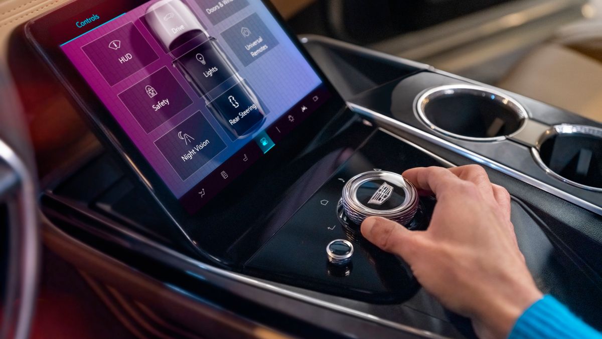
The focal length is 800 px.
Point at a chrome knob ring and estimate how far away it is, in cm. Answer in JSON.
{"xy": [380, 197], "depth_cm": 54.8}
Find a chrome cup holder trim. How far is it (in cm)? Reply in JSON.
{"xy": [472, 91], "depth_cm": 66.6}
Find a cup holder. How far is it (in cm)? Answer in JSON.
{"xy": [471, 112], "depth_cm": 67.3}
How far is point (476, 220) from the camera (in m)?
0.483
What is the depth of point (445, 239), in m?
0.486
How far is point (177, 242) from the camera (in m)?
0.530
